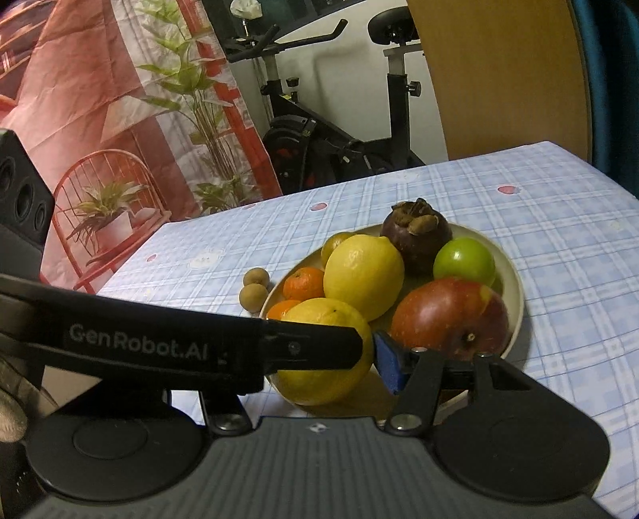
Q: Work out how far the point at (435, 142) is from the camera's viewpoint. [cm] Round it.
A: 110 centimetres
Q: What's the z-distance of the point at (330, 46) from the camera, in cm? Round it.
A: 108 centimetres
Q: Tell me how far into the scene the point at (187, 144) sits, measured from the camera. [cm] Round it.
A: 98 centimetres
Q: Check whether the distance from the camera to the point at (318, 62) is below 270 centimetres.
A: yes
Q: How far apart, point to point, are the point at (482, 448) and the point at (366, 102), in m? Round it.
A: 1.38 metres
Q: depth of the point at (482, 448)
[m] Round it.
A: 0.04 metres
